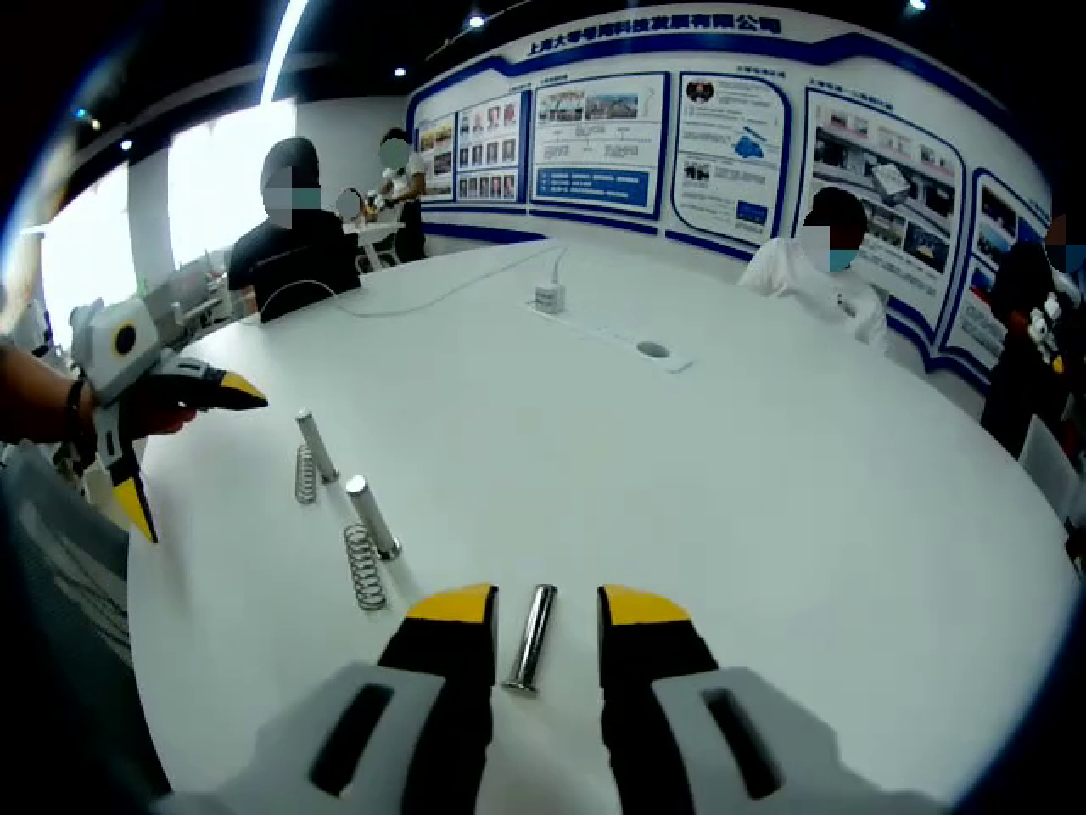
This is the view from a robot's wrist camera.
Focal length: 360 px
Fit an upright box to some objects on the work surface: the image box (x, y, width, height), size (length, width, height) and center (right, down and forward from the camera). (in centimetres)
- metal pin: [346, 475, 56, 85], [1.3, 0.9, 5.7], [-8.7, 6.0, 16.6] cm

